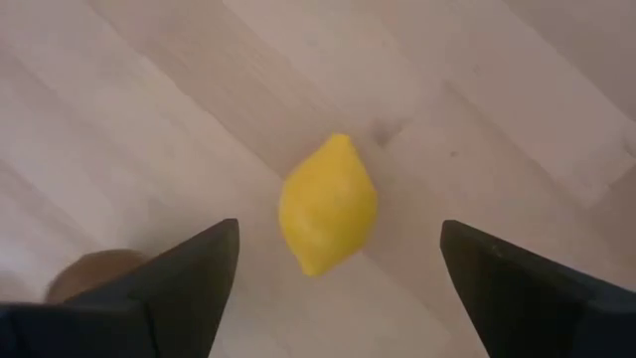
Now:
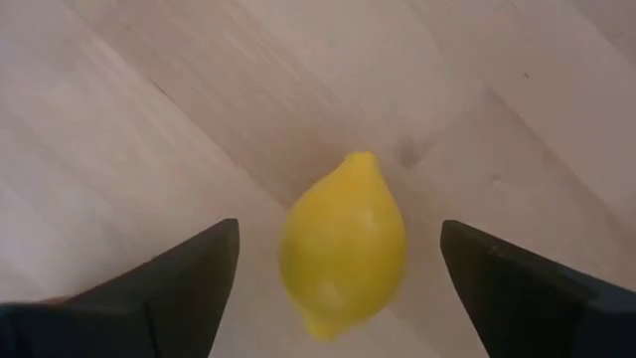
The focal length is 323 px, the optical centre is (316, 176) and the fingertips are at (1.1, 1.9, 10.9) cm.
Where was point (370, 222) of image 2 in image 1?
[347, 191]
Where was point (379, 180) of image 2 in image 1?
[353, 156]
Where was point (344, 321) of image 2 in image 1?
[329, 260]
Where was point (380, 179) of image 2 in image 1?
[354, 156]
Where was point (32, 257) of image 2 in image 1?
[96, 224]
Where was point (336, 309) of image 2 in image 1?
[323, 251]
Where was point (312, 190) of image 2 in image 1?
[302, 165]
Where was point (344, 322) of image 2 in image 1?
[329, 261]
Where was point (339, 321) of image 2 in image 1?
[325, 260]
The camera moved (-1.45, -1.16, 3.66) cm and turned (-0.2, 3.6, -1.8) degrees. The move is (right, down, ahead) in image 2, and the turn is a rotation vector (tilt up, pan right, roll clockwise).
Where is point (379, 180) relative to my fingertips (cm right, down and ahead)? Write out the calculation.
Match in image 1: (353, 156)
Lens distortion: small
With the camera's turn undone = (353, 156) rotated by (0.2, -3.6, 1.8) degrees = (333, 156)
Parallax in x = 333 - 379 = -46 px
Pixels from centre = 333 - 316 = 17 px
Depth = (focal length * move right - pixels from centre * move ahead) / parallax = (323 * (-1.45) - 17 * 3.66) / (-46) = (-468.35 - 62.22) / (-46) = -530.57 / (-46) = 11.5 cm
Right of the camera = (x - centre x) * depth / focal length = (379 - 316) * 11.5 / 323 = 2.2 cm
Down from the camera = (y - centre y) * depth / focal length = (180 - 176) * 11.5 / 323 = 0.1 cm
Offset = (right, down, depth) - fingertips = (2.2, 0.1, 11.5) - (1.1, 1.9, 10.9) = (1.1, -1.8, 0.6) cm
Would closing now pinch that exact spot? maybe
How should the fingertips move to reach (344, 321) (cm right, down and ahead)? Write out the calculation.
Match in image 1: (329, 260)
Lens distortion: small
With the camera's turn undone = (329, 260) rotated by (0.2, -3.6, 1.8) degrees = (306, 259)
Parallax in y = 259 - 321 = -62 px
Pixels from centre = 259 - 176 = 83 px
Depth = (focal length * move down - pixels from centre * move ahead) / parallax = (323 * (-1.16) - 83 * 3.66) / (-62) = (-374.68 - 303.78) / (-62) = -678.46 / (-62) = 10.9 cm
Right of the camera = (x - centre x) * depth / focal length = (344 - 316) * 10.9 / 323 = 0.9 cm
Down from the camera = (y - centre y) * depth / focal length = (321 - 176) * 10.9 / 323 = 4.9 cm
Offset = (right, down, depth) - fingertips = (0.9, 4.9, 10.9) - (1.1, 1.9, 10.9) = (-0.2, 3.0, 0.0) cm
Would closing now pinch that exact spot? no
